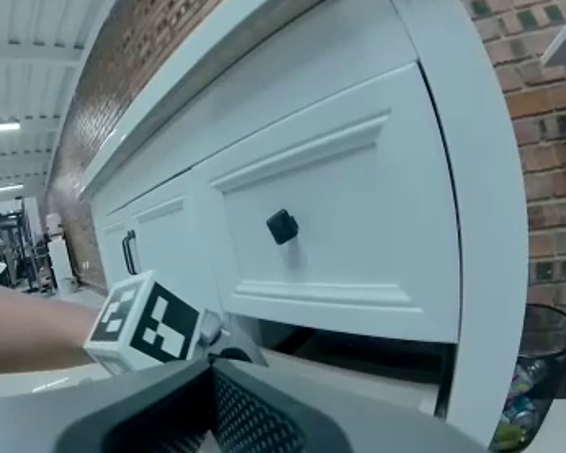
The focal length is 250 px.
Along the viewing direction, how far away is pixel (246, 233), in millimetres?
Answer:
I'd say 300 millimetres.
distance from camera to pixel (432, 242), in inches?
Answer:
About 7.5 inches.
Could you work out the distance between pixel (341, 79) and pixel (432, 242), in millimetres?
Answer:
Around 153 millimetres, point to point.
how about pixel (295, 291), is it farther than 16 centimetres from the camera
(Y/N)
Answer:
Y
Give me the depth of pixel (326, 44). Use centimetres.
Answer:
Roughly 20.5 centimetres from the viewpoint.
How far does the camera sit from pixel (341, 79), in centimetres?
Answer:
20.7 centimetres from the camera.
